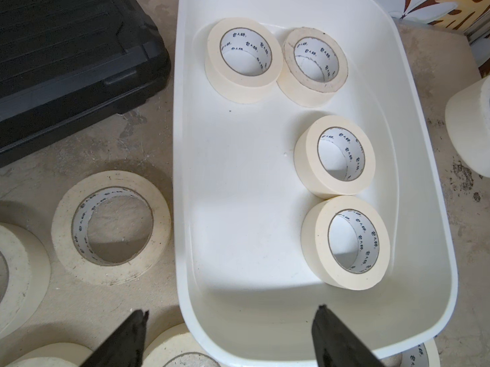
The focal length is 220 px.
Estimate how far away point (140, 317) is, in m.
0.089
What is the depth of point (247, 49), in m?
0.369
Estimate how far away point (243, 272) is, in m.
0.291
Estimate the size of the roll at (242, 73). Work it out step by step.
True span ≈ 12.3 cm
Endpoints: (240, 103), (248, 18)
Apparent span = √((248 − 240)² + (103 − 18)²) = 85 px
